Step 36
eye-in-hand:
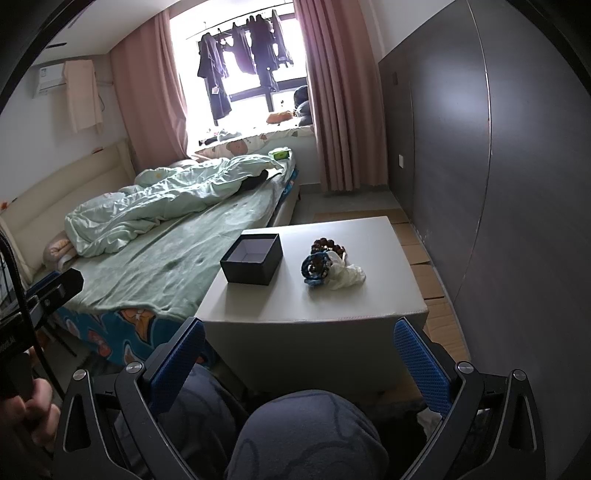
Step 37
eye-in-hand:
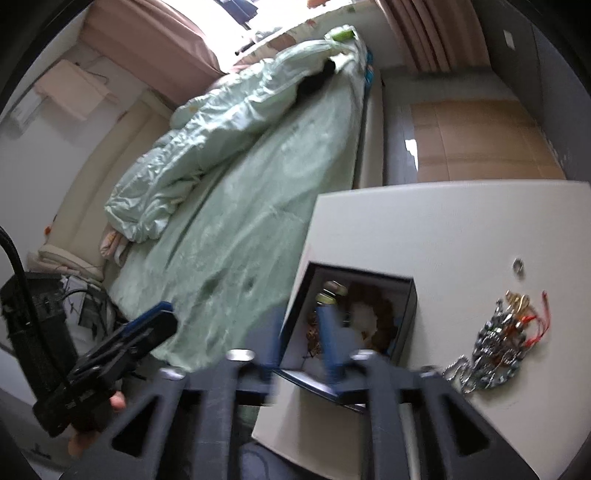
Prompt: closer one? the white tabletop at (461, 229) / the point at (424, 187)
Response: the white tabletop at (461, 229)

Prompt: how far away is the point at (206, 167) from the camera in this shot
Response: 0.7 m

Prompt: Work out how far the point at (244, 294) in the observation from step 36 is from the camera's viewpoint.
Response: 0.5 m

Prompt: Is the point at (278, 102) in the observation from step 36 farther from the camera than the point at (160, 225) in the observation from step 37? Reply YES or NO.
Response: YES

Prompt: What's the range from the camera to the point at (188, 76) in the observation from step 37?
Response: 1.3 m

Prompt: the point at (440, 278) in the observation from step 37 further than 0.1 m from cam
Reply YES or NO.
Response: YES

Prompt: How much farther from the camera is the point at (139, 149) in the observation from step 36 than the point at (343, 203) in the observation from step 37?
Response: 1.5 m

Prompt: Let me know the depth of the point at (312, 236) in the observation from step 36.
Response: 0.6 m

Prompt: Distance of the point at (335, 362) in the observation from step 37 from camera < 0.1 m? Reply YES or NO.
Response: YES

